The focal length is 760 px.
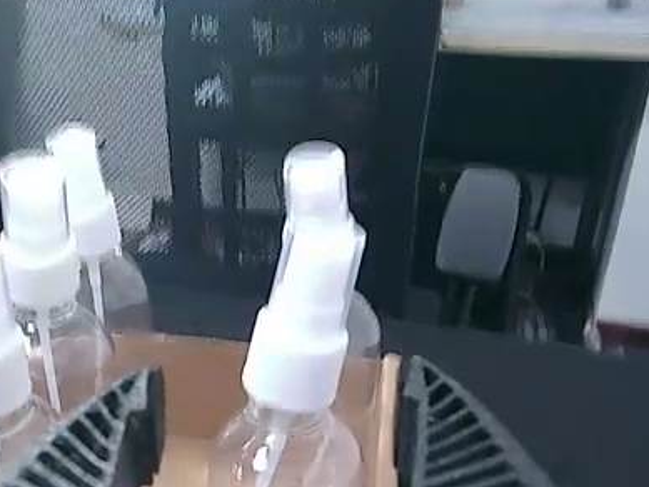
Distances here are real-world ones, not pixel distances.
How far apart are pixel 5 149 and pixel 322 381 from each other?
1.637ft

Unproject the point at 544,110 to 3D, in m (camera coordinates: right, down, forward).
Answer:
(0.462, -0.280, 1.676)

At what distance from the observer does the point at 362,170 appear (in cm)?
60.4

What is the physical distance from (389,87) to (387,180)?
0.08 metres

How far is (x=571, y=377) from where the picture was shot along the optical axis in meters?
0.39

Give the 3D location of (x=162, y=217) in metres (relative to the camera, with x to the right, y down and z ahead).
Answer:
(-0.137, -0.022, 0.633)

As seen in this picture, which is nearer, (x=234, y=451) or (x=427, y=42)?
(x=234, y=451)

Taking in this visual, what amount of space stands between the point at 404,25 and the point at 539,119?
1227 millimetres

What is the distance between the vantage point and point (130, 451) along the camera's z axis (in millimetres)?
105

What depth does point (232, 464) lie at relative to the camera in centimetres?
20.3

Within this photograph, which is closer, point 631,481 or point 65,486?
point 65,486

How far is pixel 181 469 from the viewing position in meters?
0.32

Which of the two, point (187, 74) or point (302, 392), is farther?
point (187, 74)

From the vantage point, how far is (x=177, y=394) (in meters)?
0.33

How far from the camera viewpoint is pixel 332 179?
0.24 metres

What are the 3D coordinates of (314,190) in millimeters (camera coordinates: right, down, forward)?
(-3, -16, 236)

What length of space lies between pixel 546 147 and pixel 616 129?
141 millimetres

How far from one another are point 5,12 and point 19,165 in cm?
37.0

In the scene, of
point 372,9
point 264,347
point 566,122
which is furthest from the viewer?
point 566,122

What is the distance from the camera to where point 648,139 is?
1.73 metres

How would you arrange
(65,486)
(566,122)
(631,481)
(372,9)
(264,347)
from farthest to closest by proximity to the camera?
(566,122) → (372,9) → (631,481) → (264,347) → (65,486)

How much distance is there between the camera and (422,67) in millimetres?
553

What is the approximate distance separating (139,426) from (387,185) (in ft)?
1.67
